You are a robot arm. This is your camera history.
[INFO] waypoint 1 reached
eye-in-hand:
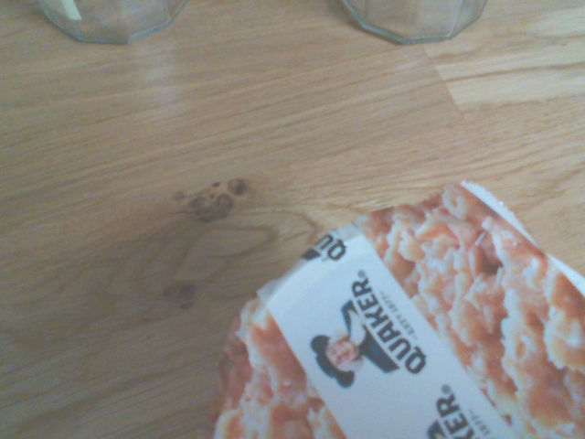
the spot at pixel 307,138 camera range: 21 centimeters.
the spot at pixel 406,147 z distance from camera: 21 centimeters.
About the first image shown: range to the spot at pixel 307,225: 20 centimeters.
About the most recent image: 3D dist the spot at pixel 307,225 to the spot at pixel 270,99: 6 centimeters.
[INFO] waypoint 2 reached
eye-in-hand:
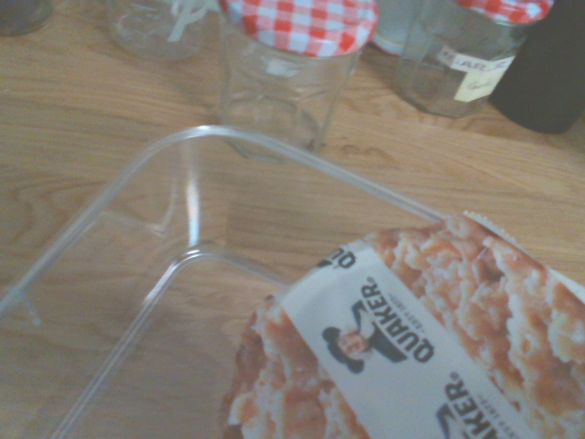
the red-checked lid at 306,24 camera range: 29 centimeters.
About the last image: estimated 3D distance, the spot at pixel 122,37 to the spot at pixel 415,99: 22 centimeters.
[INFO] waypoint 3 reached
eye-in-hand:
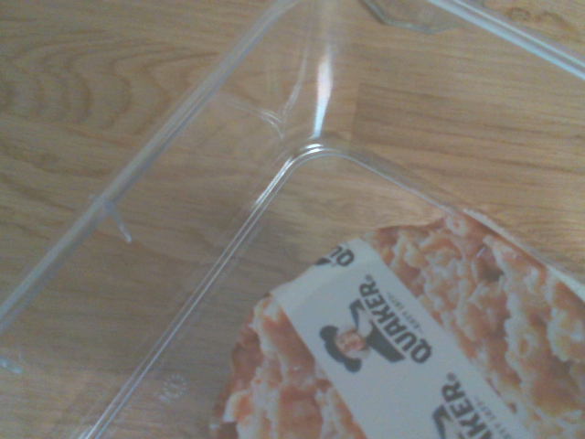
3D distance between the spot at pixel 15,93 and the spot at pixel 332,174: 19 centimeters.
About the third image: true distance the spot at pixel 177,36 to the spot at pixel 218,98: 7 centimeters.
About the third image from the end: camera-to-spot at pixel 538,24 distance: 25 centimeters.
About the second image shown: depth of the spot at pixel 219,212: 32 centimeters.
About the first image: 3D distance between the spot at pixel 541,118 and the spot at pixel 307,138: 9 centimeters.
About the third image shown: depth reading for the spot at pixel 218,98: 31 centimeters.
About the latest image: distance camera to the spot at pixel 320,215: 31 centimeters.
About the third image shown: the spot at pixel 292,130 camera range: 33 centimeters.
